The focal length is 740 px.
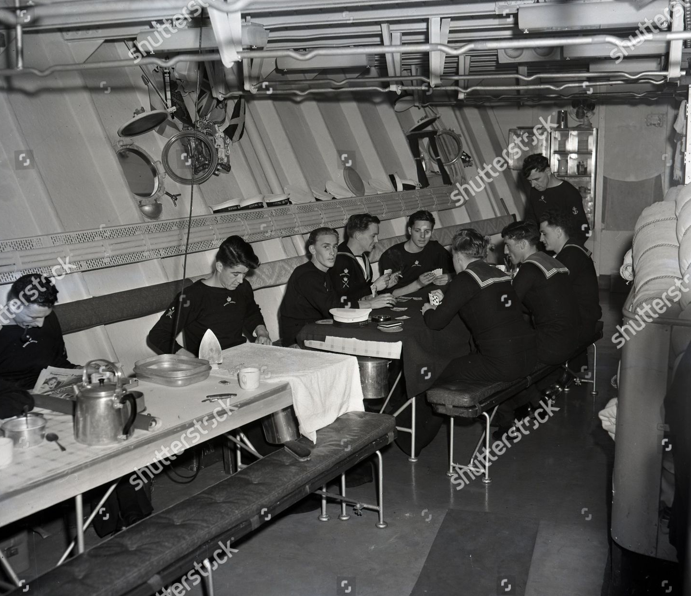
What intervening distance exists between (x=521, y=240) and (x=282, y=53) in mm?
2620

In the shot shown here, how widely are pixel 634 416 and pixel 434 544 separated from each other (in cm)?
137

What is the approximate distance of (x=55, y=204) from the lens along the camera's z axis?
18.2 ft

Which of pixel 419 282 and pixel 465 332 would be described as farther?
pixel 419 282

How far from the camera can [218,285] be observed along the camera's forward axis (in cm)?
532

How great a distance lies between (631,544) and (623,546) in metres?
0.05

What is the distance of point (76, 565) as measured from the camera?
2.84m

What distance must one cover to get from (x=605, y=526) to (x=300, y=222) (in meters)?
4.31

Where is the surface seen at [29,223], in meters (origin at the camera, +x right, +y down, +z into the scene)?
(-2.30, -0.54, 5.36)

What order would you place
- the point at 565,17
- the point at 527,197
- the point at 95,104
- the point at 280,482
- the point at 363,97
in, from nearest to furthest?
the point at 280,482 < the point at 565,17 < the point at 95,104 < the point at 363,97 < the point at 527,197

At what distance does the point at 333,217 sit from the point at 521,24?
352 centimetres

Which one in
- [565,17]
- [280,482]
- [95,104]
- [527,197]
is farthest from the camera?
[527,197]

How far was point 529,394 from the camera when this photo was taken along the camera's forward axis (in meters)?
5.79

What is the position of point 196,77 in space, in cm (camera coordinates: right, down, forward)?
(-137, -203, 679)

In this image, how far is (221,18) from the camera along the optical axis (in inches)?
167

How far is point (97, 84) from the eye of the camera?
6.08 m

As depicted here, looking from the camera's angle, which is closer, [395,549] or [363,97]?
[395,549]

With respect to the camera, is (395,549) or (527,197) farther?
(527,197)

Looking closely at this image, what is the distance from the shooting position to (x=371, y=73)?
8339 millimetres

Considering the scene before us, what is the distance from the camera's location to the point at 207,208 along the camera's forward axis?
675 cm

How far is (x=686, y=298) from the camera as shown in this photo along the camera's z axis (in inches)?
138

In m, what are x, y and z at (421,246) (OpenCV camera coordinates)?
(0.75, -0.50, 7.24)

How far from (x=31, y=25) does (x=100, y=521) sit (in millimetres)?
3195
